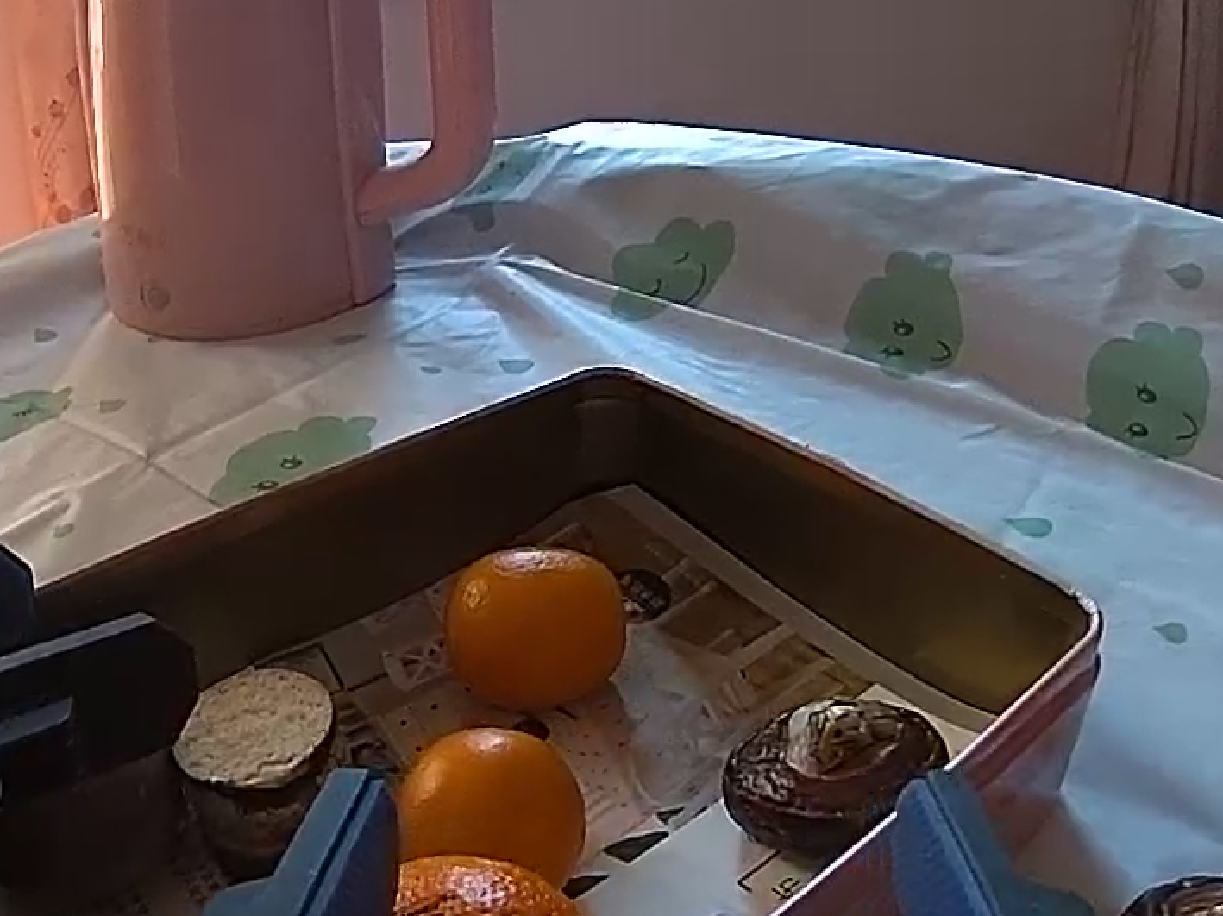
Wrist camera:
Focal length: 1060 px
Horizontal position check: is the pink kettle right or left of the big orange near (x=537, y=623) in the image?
Left
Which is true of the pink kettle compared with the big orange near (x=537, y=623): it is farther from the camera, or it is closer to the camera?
Farther
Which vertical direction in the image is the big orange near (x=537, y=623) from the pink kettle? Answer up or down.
Down
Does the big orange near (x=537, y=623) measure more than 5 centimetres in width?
Nope
